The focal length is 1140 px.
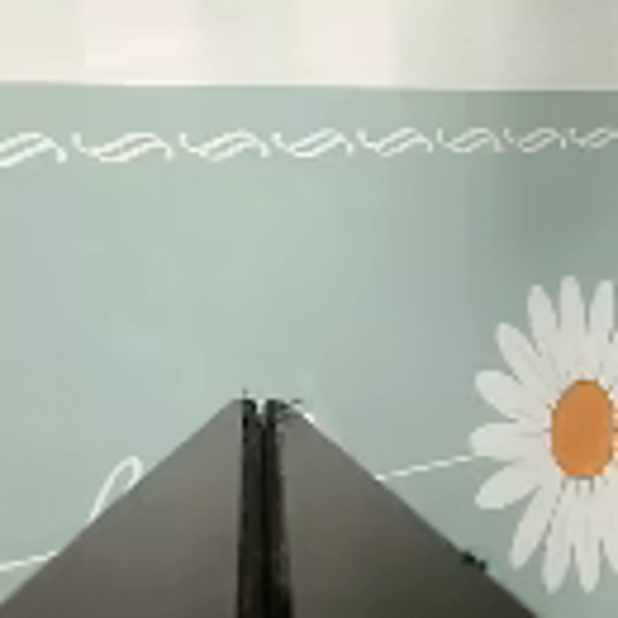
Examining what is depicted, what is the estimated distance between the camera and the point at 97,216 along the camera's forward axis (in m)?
0.329

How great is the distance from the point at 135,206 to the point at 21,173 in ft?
0.118

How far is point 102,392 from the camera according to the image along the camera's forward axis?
0.329 metres

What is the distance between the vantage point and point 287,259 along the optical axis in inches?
14.46

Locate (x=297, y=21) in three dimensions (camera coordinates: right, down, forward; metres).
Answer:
(-0.004, -0.094, 0.371)

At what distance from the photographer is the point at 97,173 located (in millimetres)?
329

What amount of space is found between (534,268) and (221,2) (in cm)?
15.9

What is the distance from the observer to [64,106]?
0.324 metres

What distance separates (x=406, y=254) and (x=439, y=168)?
0.114 feet

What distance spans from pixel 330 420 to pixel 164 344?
0.217 ft

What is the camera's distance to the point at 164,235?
342 millimetres

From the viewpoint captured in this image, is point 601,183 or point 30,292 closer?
point 30,292

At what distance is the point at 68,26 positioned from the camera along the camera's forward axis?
325 millimetres

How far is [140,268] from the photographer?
33.7 centimetres

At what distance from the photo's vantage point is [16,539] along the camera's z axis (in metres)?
0.314

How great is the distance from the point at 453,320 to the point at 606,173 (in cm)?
10.1

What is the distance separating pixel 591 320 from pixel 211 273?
17.1cm

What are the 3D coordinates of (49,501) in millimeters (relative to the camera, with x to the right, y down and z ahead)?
(-72, 54, 319)

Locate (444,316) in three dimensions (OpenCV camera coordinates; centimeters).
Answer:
(4.8, 0.2, 40.5)

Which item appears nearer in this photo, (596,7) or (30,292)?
(30,292)
